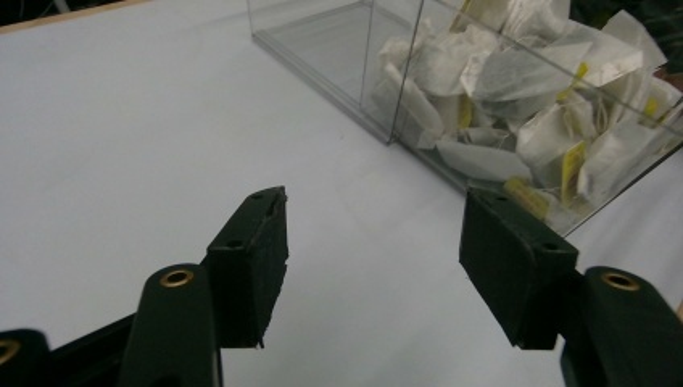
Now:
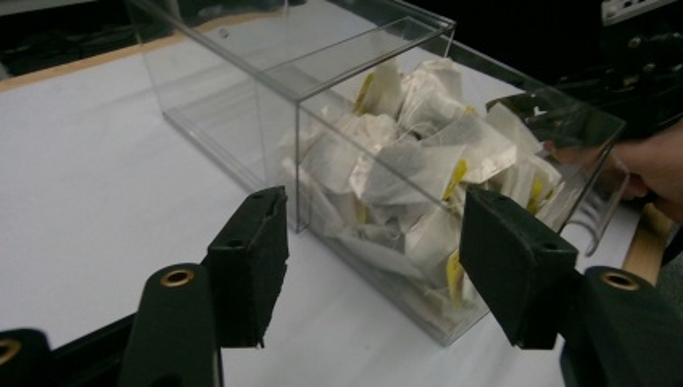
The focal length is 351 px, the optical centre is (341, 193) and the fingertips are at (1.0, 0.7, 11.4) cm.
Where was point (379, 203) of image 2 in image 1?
[491, 101]
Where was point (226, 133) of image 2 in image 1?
[318, 54]
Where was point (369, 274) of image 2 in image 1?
[462, 184]
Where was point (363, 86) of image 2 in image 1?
[463, 4]
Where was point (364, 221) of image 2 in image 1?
[468, 125]
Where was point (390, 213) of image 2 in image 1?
[499, 114]
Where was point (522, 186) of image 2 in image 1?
[642, 96]
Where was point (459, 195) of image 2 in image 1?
[576, 97]
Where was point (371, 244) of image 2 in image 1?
[474, 146]
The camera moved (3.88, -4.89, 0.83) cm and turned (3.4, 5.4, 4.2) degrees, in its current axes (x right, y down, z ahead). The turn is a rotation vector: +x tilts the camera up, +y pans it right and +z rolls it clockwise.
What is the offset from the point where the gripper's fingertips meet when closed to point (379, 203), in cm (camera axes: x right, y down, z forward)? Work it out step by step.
In image 1: (491, 101)
Lens distortion: small
With the camera's turn undone = (491, 101) rotated by (-3.4, -5.4, -4.2) degrees = (446, 117)
Shift in y = 117 - 203 = -86 px
Pixels from centre = 117 - 193 = -76 px
Depth = (focal length × move down - pixels from centre × move ahead) / shift = (351 × (-4.89) - (-76) × 0.83) / (-86) = (-1716.39 - (-63.08)) / (-86) = -1653.31 / (-86) = 19.2 cm
Right of the camera = (x - centre x) × depth / focal length = (379 - 341) × 19.2 / 351 = 2.1 cm
Down from the camera = (y - centre y) × depth / focal length = (203 - 193) × 19.2 / 351 = 0.5 cm
Offset = (right, down, depth) - fingertips = (2.1, 0.5, 19.2) - (1.0, 0.7, 11.4) = (1.1, -0.2, 7.8) cm
Is that point where the fingertips would close? no
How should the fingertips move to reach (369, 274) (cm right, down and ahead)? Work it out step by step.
In image 1: (462, 184)
Lens distortion: small
With the camera's turn undone = (462, 184) rotated by (-3.4, -5.4, -4.2) degrees = (426, 197)
Shift in y = 197 - 274 = -77 px
Pixels from centre = 197 - 193 = 4 px
Depth = (focal length × move down - pixels from centre × move ahead) / shift = (351 × (-4.89) - 4 × 0.83) / (-77) = (-1716.39 - 3.32) / (-77) = -1719.71 / (-77) = 22.3 cm
Right of the camera = (x - centre x) × depth / focal length = (369 - 341) × 22.3 / 351 = 1.8 cm
Down from the camera = (y - centre y) × depth / focal length = (274 - 193) × 22.3 / 351 = 5.1 cm
Offset = (right, down, depth) - fingertips = (1.8, 5.1, 22.3) - (1.0, 0.7, 11.4) = (0.8, 4.4, 10.9) cm
Is that point where the fingertips would close? no
